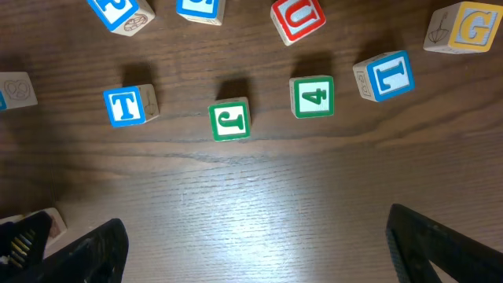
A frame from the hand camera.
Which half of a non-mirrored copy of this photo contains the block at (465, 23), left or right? right
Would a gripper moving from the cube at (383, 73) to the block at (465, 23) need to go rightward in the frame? yes
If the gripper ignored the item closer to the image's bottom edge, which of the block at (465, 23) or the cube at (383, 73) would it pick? the block
